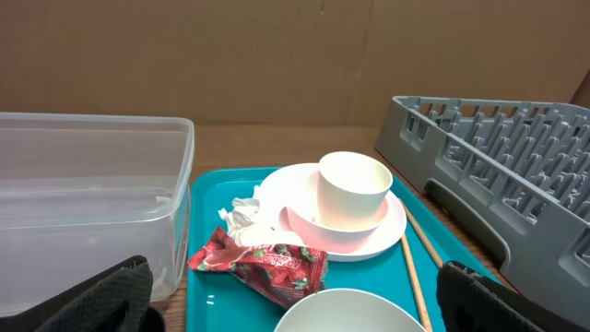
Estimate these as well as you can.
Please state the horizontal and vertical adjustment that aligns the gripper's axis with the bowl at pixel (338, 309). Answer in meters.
Right: 0.034 meters / down: 0.131 meters.
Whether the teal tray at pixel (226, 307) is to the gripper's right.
No.
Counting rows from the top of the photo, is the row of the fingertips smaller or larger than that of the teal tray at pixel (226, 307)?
Smaller.
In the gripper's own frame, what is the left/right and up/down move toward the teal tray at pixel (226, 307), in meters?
Left: 0.060 meters / down: 0.153 meters.
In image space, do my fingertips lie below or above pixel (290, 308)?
Above.
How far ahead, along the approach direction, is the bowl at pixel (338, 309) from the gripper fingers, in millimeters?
90 millimeters.
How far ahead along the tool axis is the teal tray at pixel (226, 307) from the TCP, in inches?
4.3 inches.
